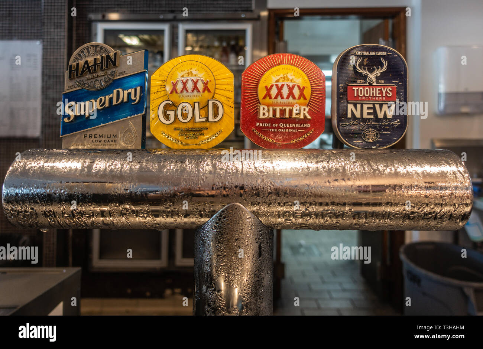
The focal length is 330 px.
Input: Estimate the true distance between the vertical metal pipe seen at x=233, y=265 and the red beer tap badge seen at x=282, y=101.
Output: 20.5 centimeters.
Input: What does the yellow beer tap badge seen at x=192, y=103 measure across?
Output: 10.5 centimeters.
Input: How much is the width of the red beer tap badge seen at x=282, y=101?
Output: 10.4 centimeters.
